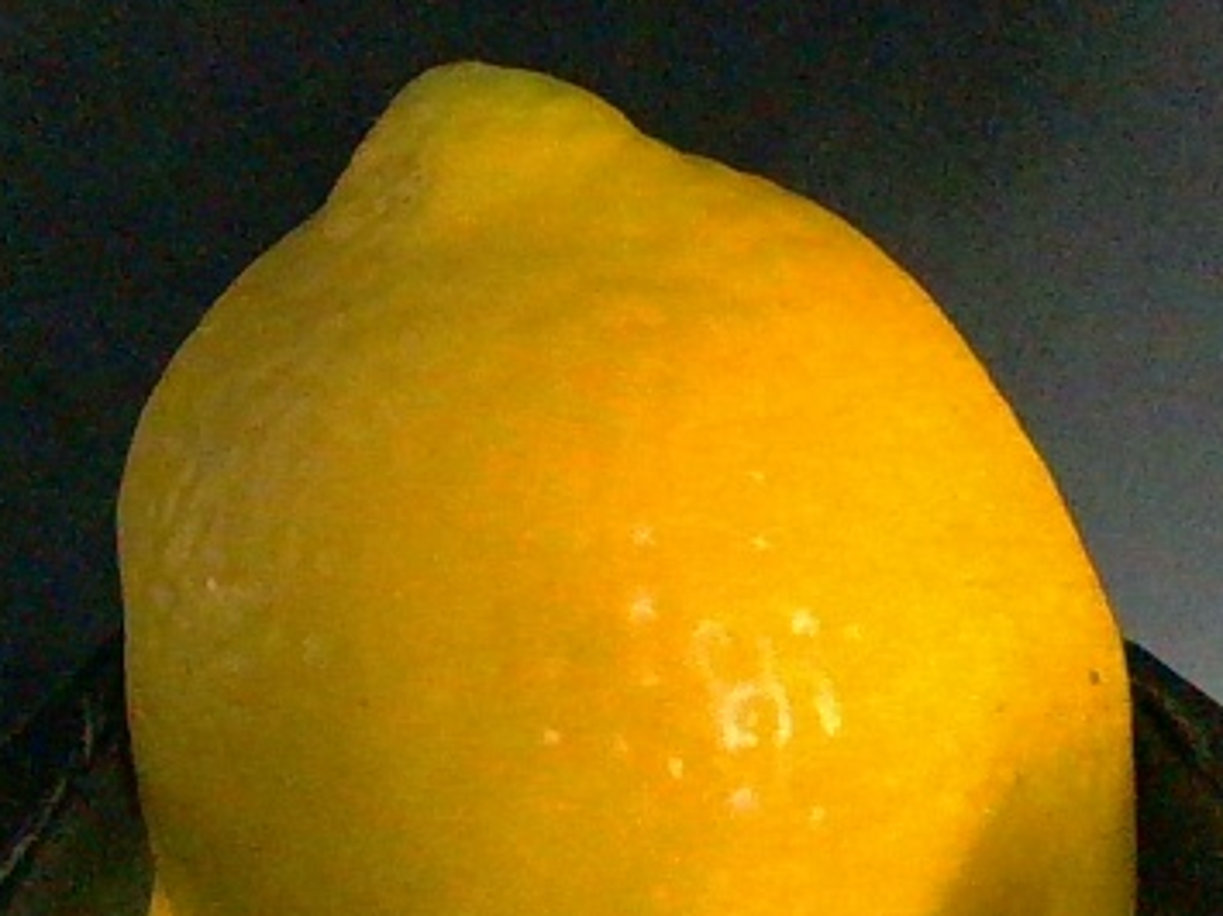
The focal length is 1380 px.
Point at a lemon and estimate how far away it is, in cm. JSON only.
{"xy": [628, 690], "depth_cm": 6.9}
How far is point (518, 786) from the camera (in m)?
0.070
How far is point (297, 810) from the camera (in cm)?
7.5
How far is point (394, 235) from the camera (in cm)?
8.3
